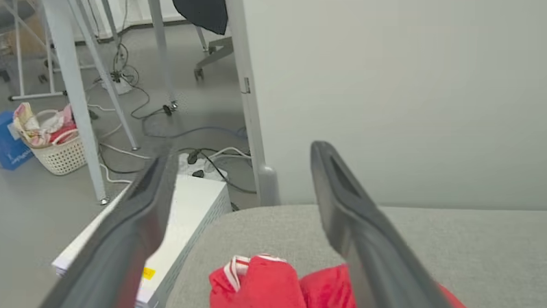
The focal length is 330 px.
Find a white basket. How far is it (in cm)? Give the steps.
Pixel: (62, 156)
Edges: (54, 140), (68, 173)
Apparent size = sqrt((68 - 54)^2 + (173 - 140)^2) = 36 px
Actual size ≈ 14.0 cm
Depth = focal length * actual size / apparent size = 330 * 14.0 / 36 = 128.3 cm
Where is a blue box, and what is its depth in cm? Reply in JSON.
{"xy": [7, 149], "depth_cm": 134.0}
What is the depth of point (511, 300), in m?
0.30
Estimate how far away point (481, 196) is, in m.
0.61
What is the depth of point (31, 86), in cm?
216.3
